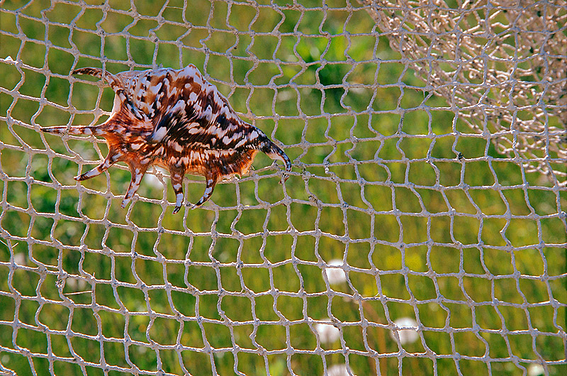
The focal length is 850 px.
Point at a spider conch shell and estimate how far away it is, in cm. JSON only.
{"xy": [173, 130], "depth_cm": 52.1}
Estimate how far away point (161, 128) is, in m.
0.512
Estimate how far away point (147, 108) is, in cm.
52.5
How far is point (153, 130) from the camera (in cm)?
51.7
